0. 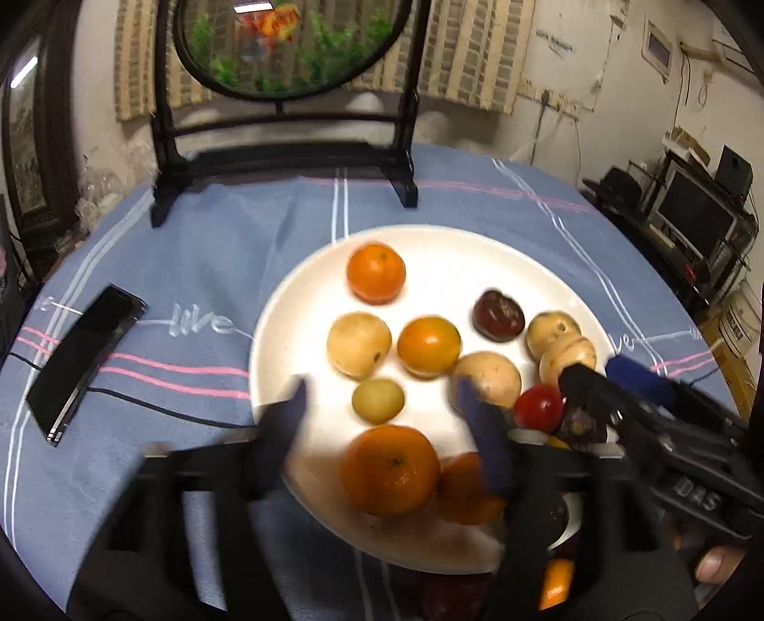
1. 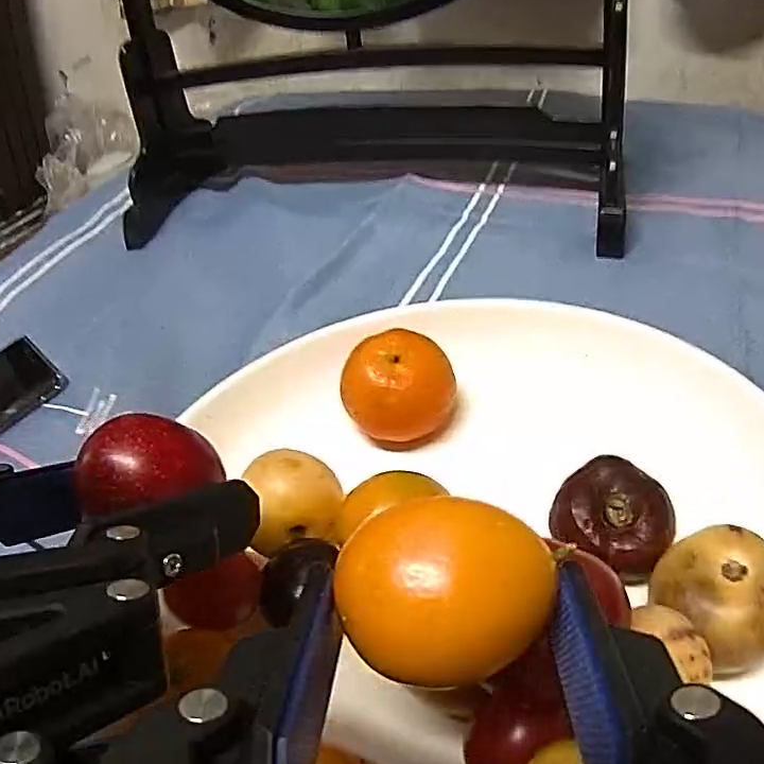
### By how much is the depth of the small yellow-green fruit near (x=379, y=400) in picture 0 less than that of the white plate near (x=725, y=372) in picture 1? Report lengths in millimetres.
87 millimetres

